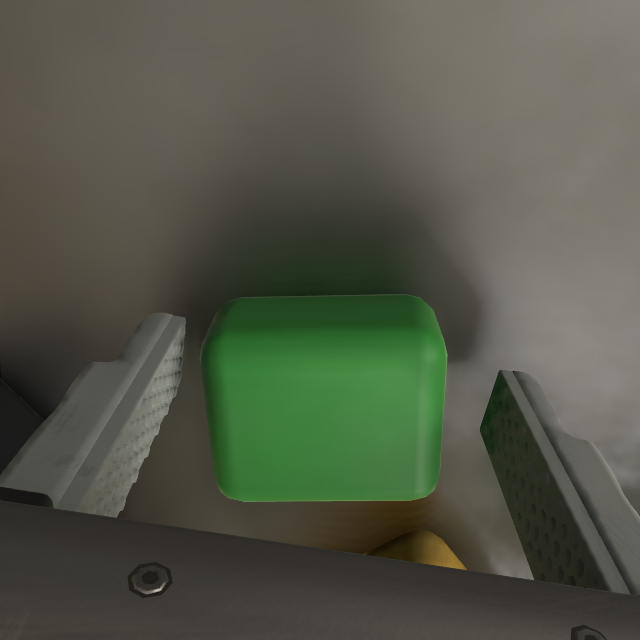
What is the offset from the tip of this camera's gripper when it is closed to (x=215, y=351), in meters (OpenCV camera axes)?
(-0.029, -0.007, -0.022)

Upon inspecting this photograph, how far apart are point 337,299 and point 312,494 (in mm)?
50

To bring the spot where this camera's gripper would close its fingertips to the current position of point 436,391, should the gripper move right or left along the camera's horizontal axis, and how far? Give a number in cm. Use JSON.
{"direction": "right", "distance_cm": 2.3}

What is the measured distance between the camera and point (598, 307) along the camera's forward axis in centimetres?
16.9

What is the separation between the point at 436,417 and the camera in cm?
14.7

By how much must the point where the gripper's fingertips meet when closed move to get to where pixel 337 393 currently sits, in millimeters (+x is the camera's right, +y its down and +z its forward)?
(-1, 2, -21)

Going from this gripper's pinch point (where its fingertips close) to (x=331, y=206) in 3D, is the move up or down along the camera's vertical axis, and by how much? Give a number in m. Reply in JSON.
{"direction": "up", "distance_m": 0.044}

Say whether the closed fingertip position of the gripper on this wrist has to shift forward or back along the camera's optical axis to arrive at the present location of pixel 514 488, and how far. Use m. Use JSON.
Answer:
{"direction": "back", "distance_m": 0.025}

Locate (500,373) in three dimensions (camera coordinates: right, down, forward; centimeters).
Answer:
(4.7, 1.4, 16.0)

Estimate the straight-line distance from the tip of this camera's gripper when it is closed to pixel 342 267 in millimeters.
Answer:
29

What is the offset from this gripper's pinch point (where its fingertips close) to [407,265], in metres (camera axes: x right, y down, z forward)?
(0.019, -0.029, 0.001)

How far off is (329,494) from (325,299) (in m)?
0.050

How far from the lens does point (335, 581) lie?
2.81 inches

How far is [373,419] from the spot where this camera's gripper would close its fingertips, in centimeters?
2.2

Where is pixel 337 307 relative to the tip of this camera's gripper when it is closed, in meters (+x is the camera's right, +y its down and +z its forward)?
(0.000, -0.018, -0.010)

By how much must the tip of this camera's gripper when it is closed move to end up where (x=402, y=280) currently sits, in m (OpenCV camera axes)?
(0.018, -0.026, 0.003)

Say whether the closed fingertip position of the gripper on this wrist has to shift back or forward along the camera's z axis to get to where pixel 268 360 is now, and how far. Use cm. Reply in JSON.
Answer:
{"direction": "back", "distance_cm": 2.4}

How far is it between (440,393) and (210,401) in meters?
0.055

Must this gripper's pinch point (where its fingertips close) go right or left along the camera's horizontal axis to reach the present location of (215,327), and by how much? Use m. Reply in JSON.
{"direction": "left", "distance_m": 0.030}

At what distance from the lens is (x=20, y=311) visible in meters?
0.174
